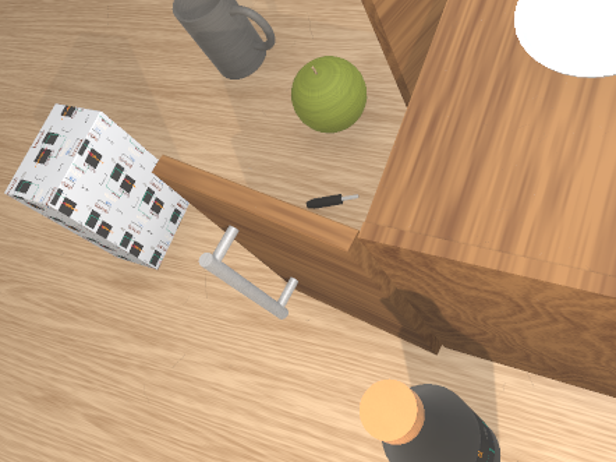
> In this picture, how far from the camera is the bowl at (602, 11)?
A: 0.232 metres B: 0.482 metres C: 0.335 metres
C
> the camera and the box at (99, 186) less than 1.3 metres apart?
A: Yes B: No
A
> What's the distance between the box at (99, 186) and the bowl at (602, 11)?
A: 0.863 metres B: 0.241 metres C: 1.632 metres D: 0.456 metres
D
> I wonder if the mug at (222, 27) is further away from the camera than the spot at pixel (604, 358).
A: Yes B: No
A
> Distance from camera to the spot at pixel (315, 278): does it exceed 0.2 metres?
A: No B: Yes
B
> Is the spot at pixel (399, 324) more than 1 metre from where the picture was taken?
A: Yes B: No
B
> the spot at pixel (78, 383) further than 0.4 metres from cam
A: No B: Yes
B
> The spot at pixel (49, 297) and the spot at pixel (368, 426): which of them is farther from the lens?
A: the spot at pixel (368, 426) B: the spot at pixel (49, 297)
B
